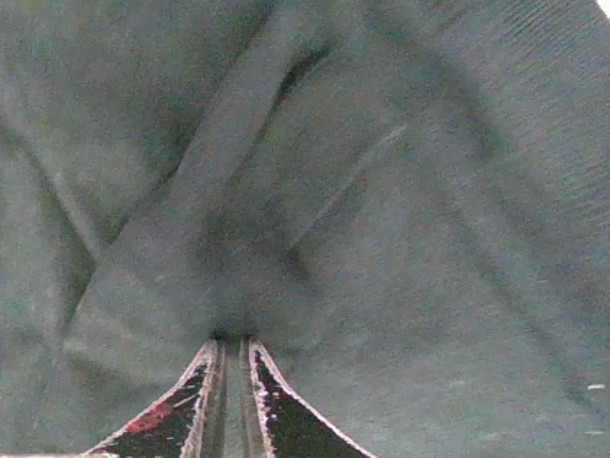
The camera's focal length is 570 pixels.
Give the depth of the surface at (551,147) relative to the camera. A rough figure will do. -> Depth: 13 cm.
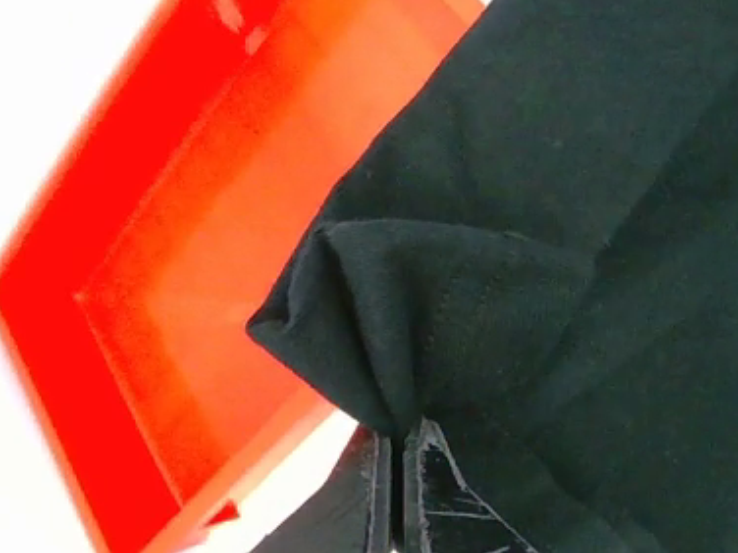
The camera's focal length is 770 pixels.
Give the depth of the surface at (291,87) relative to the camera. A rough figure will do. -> Depth: 55 cm.
